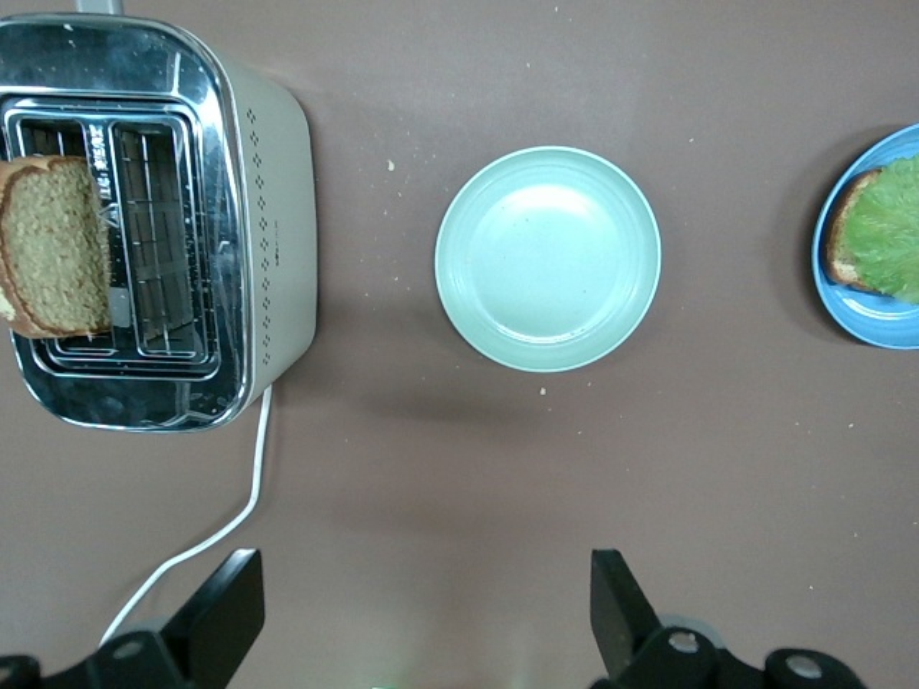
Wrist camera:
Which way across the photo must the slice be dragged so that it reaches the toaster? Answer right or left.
right

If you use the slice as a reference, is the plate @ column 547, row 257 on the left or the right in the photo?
right

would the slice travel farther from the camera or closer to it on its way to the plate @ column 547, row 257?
farther

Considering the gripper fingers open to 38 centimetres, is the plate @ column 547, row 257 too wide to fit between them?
no

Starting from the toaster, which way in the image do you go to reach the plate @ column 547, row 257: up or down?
down

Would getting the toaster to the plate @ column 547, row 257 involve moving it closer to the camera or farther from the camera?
farther

